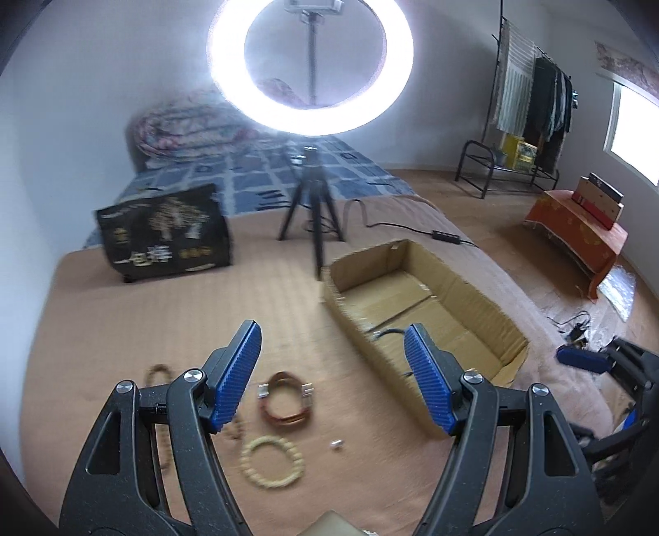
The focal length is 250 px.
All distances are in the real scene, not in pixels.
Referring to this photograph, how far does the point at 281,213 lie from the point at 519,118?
211.3cm

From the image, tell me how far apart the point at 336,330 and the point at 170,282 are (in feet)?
0.949

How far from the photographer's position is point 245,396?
0.246 m

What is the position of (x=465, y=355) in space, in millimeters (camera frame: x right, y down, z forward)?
(182, 129, 291)

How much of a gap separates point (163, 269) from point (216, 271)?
0.327 feet

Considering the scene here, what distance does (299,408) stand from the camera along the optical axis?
9.56 inches

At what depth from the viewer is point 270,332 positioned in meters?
0.319

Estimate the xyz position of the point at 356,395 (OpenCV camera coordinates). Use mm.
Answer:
(30, 154, 259)

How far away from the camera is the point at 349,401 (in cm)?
25.2

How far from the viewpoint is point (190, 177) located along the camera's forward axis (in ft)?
2.506

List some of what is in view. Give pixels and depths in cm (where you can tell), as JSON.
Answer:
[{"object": "tiny loose bead", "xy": [335, 444], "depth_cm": 21.0}, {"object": "copper-coloured watch", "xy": [286, 402], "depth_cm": 24.6}, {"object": "cardboard box", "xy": [473, 305], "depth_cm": 31.9}, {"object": "cream bead bracelet", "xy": [272, 462]}]

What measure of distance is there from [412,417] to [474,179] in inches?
86.97

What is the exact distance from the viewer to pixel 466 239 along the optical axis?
1.769 ft

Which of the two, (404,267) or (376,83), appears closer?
(376,83)

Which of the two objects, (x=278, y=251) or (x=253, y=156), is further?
(x=253, y=156)

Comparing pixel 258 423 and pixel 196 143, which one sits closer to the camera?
pixel 258 423

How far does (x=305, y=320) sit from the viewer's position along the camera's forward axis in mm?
341

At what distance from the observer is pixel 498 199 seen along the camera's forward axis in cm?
166.2
